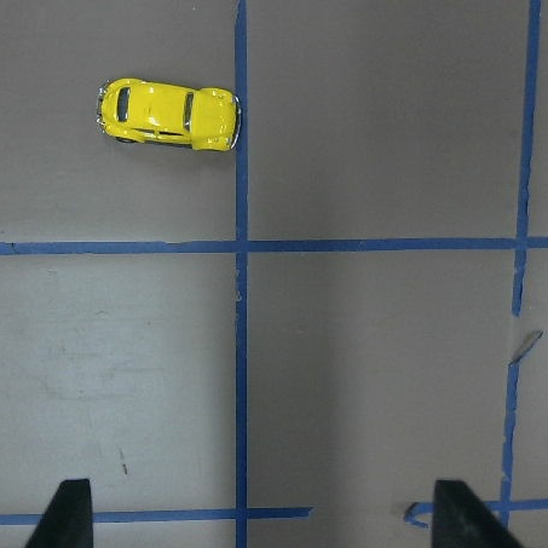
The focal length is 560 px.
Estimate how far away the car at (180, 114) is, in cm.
44.3
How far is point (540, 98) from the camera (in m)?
0.469
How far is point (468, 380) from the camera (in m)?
0.498
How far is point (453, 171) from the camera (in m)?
0.474
